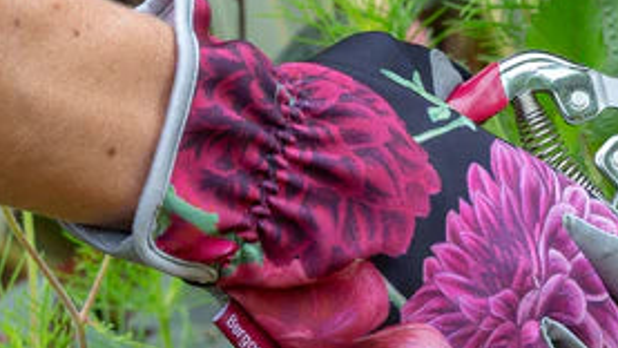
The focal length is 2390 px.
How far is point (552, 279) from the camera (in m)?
0.772
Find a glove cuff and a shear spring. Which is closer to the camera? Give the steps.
Glove cuff: at (166, 148), depth ≈ 71.3 cm
Shear spring: at (547, 141), depth ≈ 83.3 cm
Depths: 71.3 < 83.3
Closer: glove cuff
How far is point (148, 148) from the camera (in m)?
0.717
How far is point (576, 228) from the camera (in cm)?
78.0
